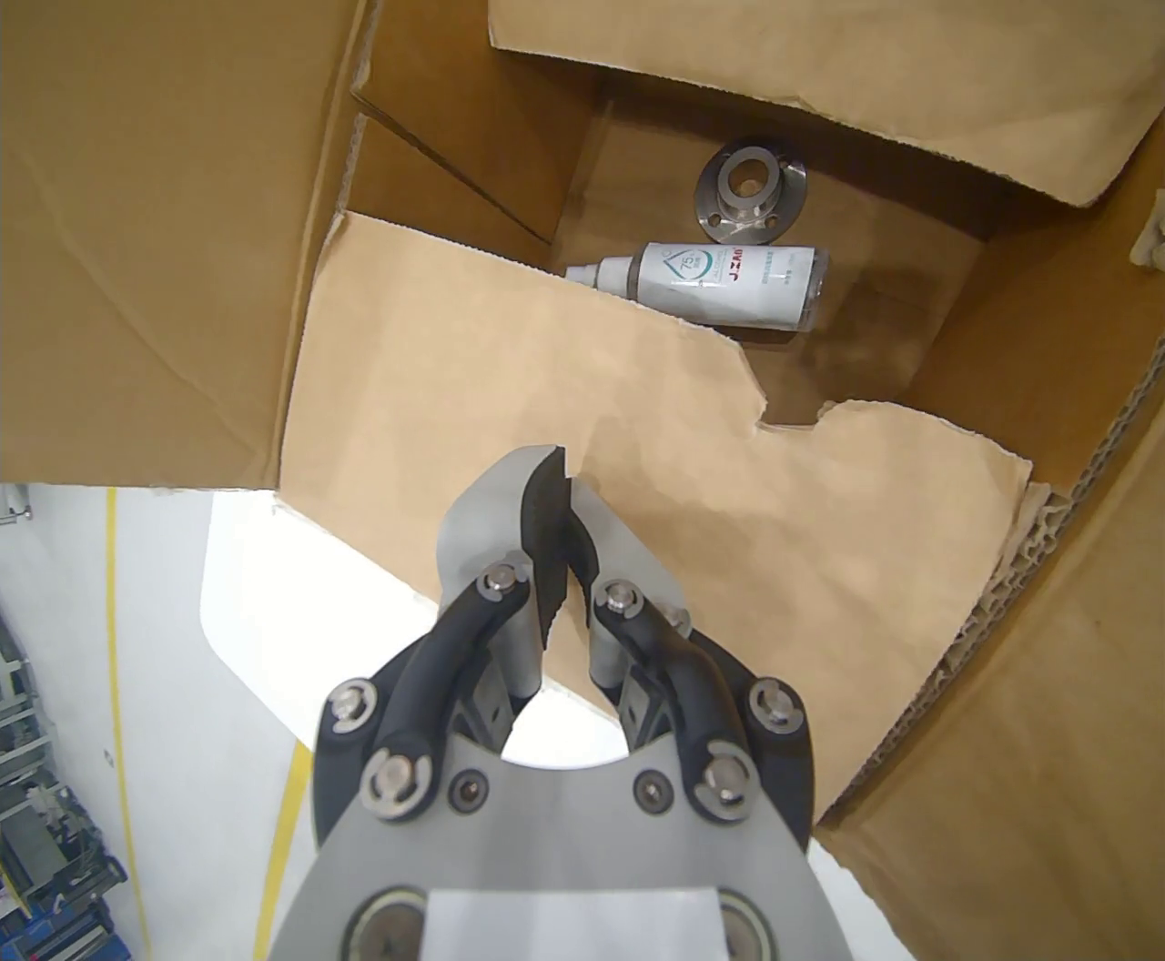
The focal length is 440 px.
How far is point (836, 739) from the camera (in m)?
0.112
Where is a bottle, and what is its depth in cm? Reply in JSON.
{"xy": [722, 285], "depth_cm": 21.4}
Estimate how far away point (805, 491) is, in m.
0.110
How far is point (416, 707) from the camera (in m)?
0.067
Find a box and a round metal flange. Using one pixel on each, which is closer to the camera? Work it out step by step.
Box: pixel (184, 155), depth ≈ 12.3 cm
Round metal flange: pixel (750, 191), depth ≈ 22.5 cm
Depths: 12.3 < 22.5
Answer: box
